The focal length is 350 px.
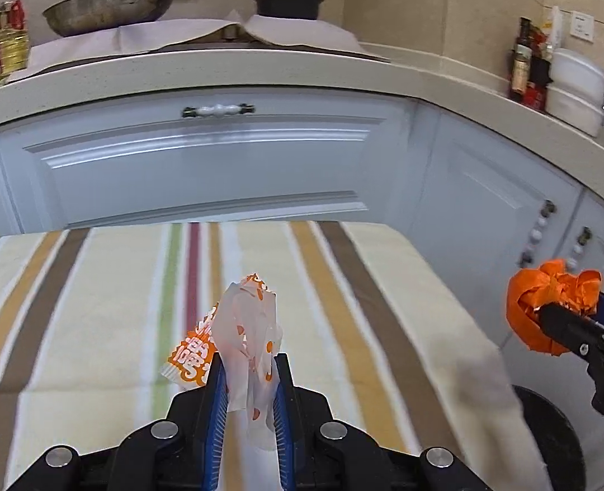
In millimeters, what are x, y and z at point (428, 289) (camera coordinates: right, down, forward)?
(122, 39, 314)

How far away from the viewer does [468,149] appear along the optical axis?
571 millimetres

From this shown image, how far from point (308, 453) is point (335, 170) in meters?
0.66

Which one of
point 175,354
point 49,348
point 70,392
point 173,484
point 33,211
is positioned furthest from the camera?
point 33,211

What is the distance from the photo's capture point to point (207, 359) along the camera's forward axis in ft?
0.49

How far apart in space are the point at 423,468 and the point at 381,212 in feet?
2.53

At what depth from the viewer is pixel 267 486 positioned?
15.1 cm

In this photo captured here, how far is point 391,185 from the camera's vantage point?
76.6cm

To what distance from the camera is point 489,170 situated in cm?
53.7

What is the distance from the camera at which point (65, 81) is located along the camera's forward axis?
1.265 ft

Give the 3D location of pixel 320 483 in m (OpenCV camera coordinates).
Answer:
(0.006, 0.050, 0.061)

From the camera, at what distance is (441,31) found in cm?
66.4

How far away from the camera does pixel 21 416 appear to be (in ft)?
0.49

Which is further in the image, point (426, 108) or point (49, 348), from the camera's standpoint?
point (426, 108)

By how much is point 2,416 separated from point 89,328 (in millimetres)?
100

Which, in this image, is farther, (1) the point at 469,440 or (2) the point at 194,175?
(2) the point at 194,175

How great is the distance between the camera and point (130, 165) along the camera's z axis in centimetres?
51.7

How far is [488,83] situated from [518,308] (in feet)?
2.80

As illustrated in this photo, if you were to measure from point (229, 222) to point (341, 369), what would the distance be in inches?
8.39

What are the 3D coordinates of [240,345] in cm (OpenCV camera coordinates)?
(-2.0, 3.2, 10.7)

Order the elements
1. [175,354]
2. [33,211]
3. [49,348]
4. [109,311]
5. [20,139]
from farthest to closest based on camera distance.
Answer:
1. [33,211]
2. [20,139]
3. [109,311]
4. [49,348]
5. [175,354]

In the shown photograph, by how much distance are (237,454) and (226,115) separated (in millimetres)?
488

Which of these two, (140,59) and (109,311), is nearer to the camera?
(109,311)
